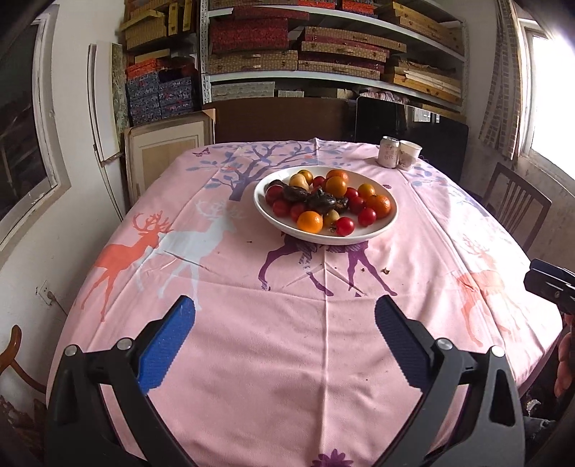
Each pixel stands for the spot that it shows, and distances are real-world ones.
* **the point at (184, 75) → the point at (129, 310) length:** 1579 millimetres
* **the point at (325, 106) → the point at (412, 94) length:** 666 millimetres
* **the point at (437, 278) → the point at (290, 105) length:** 1264 millimetres
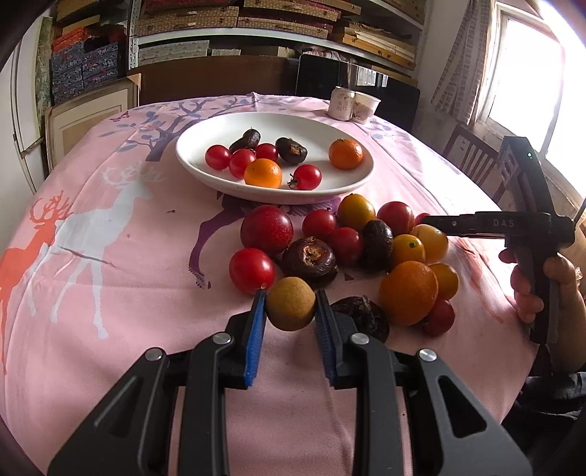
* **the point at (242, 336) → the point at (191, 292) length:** 84 millimetres
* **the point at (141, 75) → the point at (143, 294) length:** 1274 millimetres
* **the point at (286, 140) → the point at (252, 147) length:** 44 millimetres
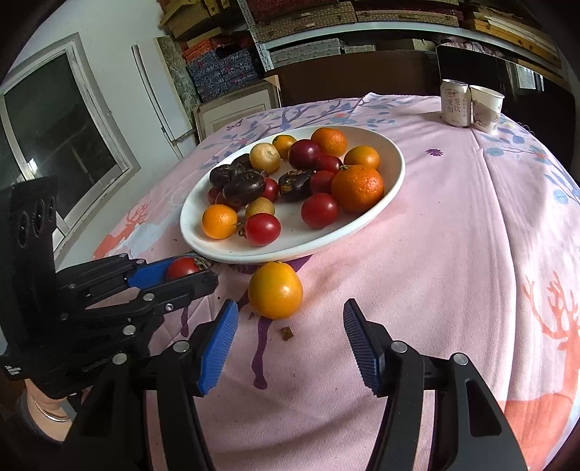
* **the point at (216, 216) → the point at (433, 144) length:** 316 millimetres
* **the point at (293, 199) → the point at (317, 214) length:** 54 millimetres
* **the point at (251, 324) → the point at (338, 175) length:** 141 millimetres
